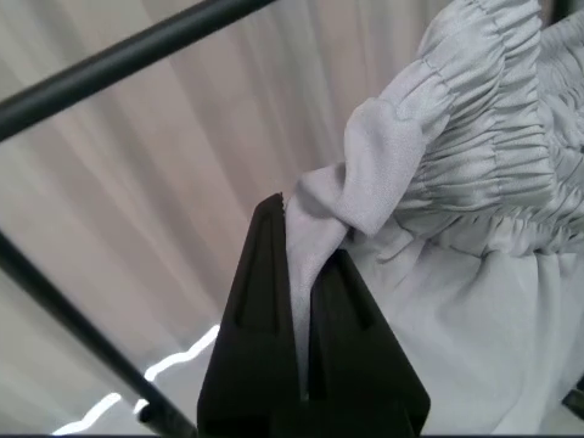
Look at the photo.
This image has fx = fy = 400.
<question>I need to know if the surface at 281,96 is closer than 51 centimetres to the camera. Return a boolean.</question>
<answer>false</answer>
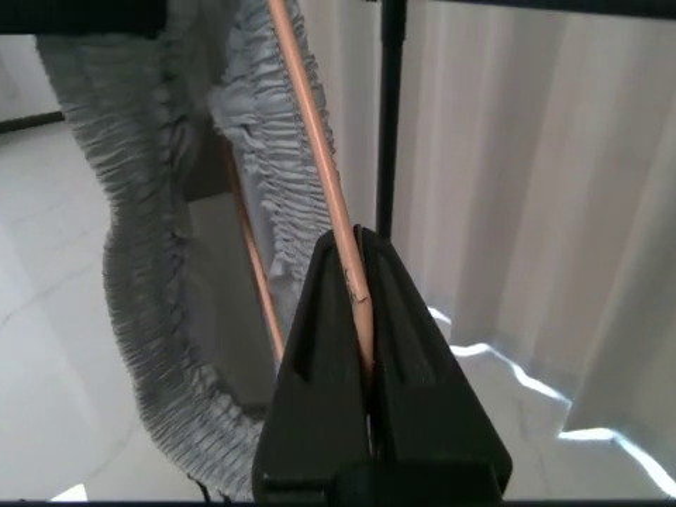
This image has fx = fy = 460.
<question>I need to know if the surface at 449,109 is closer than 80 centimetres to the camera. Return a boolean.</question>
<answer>false</answer>
